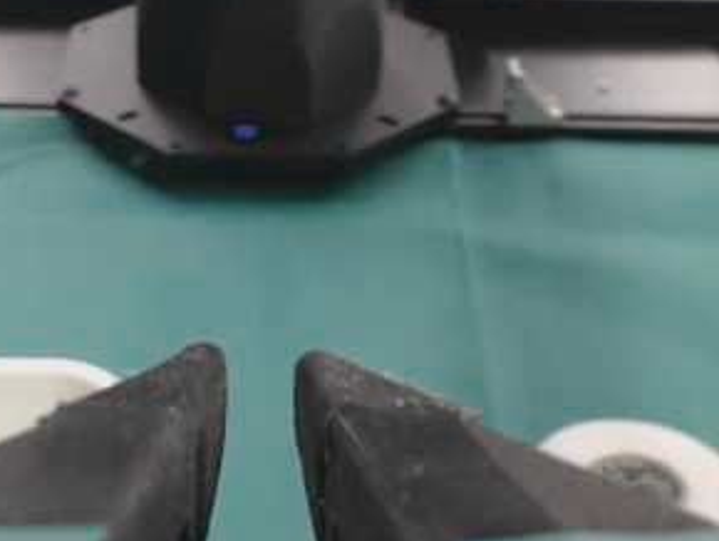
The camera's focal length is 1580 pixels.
how far away is the spot at 504,244 from the camera in this shot
Report lengths in centimetres. Digits only.
Answer:
71.5
Please report the distance between the lens and the spot at 524,224. Report lengths in centimetres. Digits only.
Answer:
73.2
Find the depth of the spot at 628,256. Report lengths in centimetres. Digits only.
Answer:
71.3
Of the two, the spot at 675,371 and the spot at 3,418, which is closest to the camera?
Answer:
spot at 3,418
